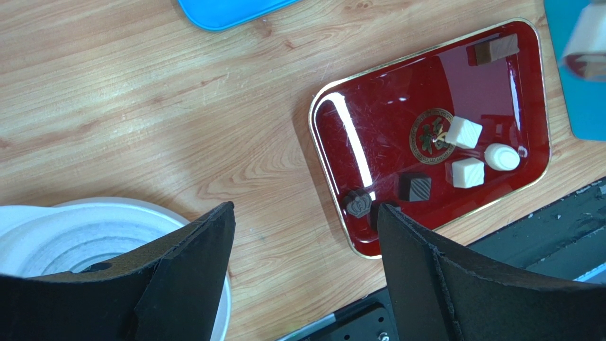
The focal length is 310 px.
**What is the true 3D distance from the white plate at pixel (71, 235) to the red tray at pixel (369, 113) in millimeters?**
around 262 mm

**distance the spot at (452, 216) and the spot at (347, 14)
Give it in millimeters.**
around 220 mm

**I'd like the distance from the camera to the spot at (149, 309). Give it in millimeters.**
around 69 mm

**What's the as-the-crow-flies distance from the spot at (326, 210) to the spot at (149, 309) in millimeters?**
around 229 mm

